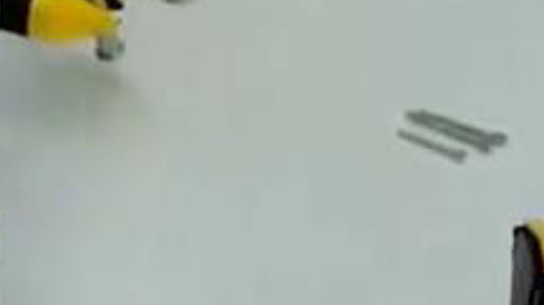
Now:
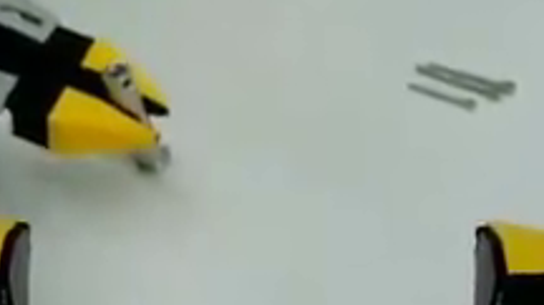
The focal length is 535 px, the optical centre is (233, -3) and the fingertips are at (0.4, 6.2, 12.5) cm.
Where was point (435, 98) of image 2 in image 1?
[424, 147]
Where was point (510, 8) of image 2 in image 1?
[504, 53]
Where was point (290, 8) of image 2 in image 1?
[280, 40]
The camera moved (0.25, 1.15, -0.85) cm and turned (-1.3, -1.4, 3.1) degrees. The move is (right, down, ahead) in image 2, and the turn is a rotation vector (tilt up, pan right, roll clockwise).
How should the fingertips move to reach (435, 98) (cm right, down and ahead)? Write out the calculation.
Match in image 1: (424, 147)
Lens distortion: too large to triangulate
Depth by eye ≈ 26.4 cm
Right of the camera ≈ 10.6 cm
Down from the camera ≈ 5.3 cm
Offset = (right, down, depth) − fingertips = (10.6, 5.3, 26.4) − (0.4, 6.2, 12.5) = (10.2, -0.9, 13.9) cm
Is that point where the fingertips would close? no
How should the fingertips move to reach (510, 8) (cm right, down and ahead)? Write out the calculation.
Match in image 1: (504, 53)
Lens distortion: too large to triangulate
Depth by eye ≈ 31.6 cm
Right of the camera ≈ 18.0 cm
Down from the camera ≈ 0.8 cm
Offset = (right, down, depth) − fingertips = (18.0, 0.8, 31.6) − (0.4, 6.2, 12.5) = (17.6, -5.4, 19.1) cm
Is that point where the fingertips would close? no
